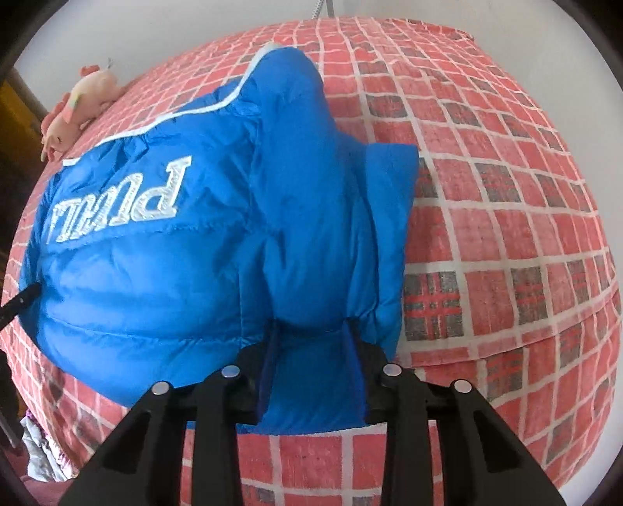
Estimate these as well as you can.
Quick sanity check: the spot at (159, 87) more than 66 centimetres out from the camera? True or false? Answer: False.
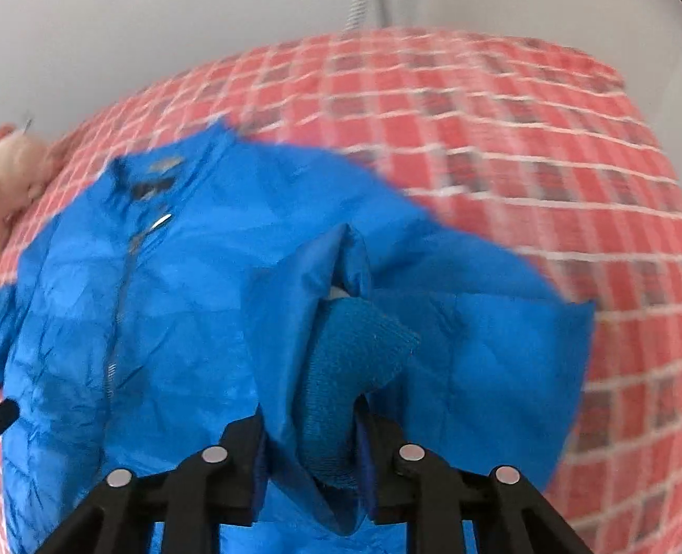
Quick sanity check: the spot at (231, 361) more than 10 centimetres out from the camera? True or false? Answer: True.
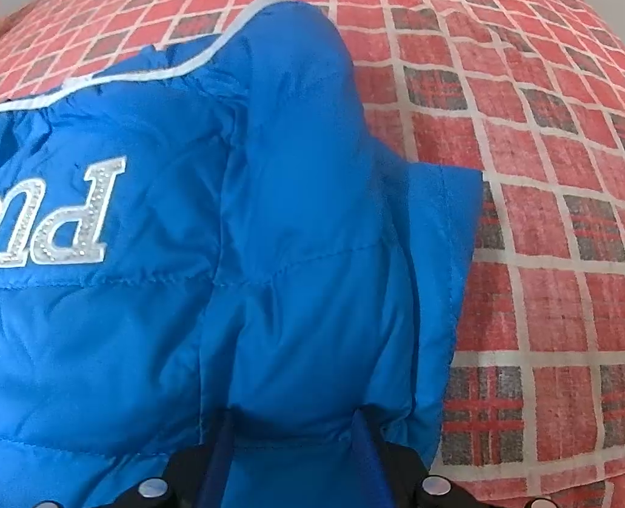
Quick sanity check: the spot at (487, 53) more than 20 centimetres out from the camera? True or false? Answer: True.
